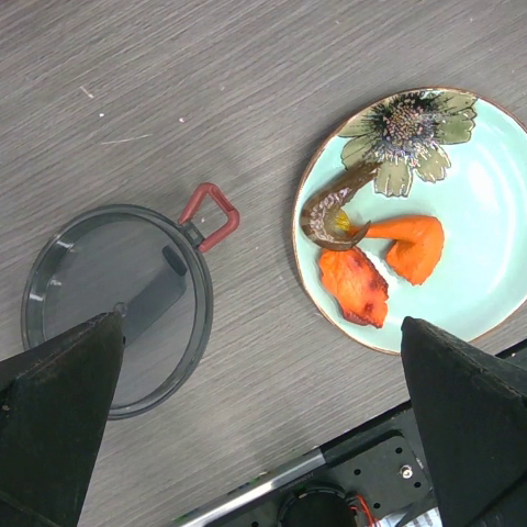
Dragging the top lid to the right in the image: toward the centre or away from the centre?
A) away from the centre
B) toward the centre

B)

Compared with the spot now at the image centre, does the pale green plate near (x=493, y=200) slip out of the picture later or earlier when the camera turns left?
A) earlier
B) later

A)

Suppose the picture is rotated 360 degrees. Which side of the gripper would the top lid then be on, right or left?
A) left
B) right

A)

